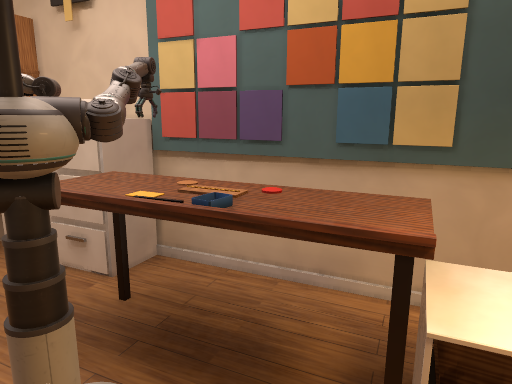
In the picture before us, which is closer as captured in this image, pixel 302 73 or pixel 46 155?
pixel 46 155

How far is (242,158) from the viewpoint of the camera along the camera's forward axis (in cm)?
249.3

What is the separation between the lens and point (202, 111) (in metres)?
2.496

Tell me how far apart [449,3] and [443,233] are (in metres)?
1.204

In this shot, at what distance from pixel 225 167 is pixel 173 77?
2.384 feet

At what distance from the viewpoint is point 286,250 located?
97.75 inches

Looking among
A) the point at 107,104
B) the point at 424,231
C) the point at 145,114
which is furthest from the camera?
the point at 145,114

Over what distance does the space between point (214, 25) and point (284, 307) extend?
183.0 cm

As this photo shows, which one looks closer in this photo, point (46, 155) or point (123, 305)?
point (46, 155)

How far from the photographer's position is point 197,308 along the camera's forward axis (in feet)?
6.956

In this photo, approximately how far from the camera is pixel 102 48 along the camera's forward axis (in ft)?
9.251

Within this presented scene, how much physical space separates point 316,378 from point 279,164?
4.235ft

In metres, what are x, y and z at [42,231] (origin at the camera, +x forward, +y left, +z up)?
(0.858, 0.505, -0.093)

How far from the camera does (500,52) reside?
1.767m

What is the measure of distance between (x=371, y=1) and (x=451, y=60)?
0.524m

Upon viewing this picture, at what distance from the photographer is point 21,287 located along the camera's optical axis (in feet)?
2.738

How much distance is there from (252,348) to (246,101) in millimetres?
1469

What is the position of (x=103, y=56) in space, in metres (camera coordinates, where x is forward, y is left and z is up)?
(2.830, 1.190, 1.057)

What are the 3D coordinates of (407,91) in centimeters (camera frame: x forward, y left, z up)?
(195.2, -81.6, 54.1)

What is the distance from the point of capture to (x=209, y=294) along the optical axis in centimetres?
228.8

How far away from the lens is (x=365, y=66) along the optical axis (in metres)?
2.016

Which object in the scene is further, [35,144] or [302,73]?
[302,73]

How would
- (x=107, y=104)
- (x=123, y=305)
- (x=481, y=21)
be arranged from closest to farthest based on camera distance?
1. (x=107, y=104)
2. (x=481, y=21)
3. (x=123, y=305)
